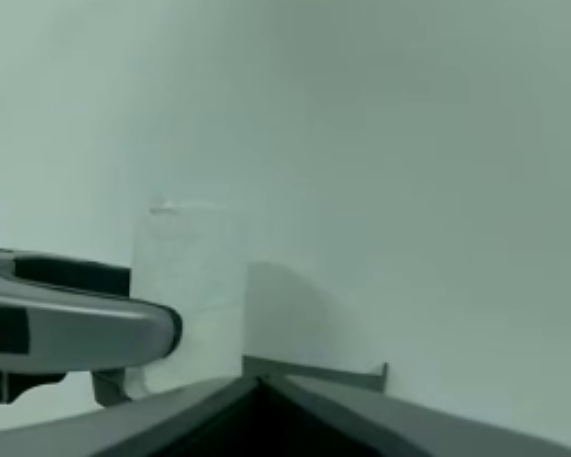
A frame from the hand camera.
Find the real distance, not the image one, between the roll at pixel x=187, y=275 and the spot at x=95, y=229.
Answer: Around 21.6 cm
Compare the depth of the spot at x=497, y=135 and the roll at pixel x=187, y=275. Which is farther?
Answer: The spot at x=497, y=135
What is the distance between the camera and the spot at x=95, y=45?
Answer: Around 32.0 cm
How far off is the spot at x=457, y=67 from whoever took this picture?
Answer: Around 19.7 cm
